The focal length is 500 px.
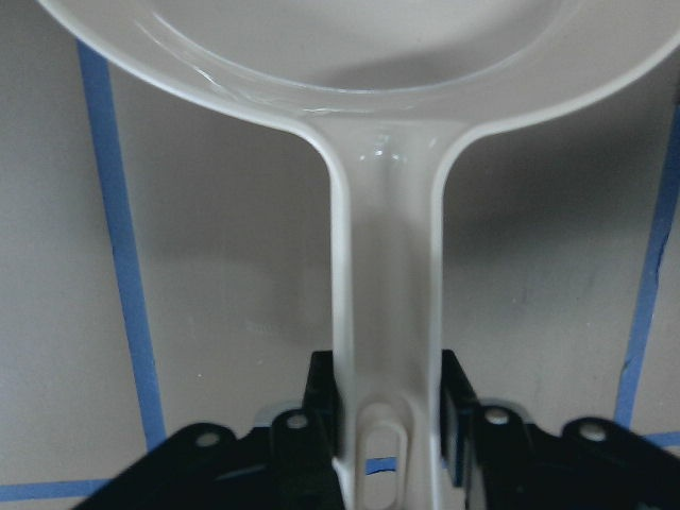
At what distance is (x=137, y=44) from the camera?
0.163m

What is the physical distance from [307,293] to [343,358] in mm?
78

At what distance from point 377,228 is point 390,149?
0.025 metres

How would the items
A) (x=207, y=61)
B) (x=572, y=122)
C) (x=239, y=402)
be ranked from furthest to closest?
1. (x=239, y=402)
2. (x=572, y=122)
3. (x=207, y=61)

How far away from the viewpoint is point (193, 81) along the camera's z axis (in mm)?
174

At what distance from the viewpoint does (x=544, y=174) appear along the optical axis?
0.216m

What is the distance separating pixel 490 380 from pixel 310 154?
0.467 feet

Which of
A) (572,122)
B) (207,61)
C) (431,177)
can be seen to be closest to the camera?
(431,177)

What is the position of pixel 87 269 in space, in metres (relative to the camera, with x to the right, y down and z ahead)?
(-0.109, 0.007, 0.208)

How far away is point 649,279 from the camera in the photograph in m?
0.239

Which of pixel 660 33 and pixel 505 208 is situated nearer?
pixel 660 33

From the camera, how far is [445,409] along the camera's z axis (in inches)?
5.30

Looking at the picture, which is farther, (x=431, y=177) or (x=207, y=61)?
(x=207, y=61)

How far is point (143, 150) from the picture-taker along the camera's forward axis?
0.641 ft

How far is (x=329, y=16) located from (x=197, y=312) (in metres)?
0.134

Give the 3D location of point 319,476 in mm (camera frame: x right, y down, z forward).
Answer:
(-6, 42, 93)

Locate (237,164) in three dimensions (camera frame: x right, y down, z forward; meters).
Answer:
(-0.045, -0.036, 0.201)

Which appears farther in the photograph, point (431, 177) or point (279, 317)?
point (279, 317)

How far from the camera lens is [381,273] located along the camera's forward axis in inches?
6.18

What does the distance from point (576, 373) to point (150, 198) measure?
21.9 centimetres

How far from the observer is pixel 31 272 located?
0.206 m

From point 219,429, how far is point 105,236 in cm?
13.2

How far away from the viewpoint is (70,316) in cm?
21.4
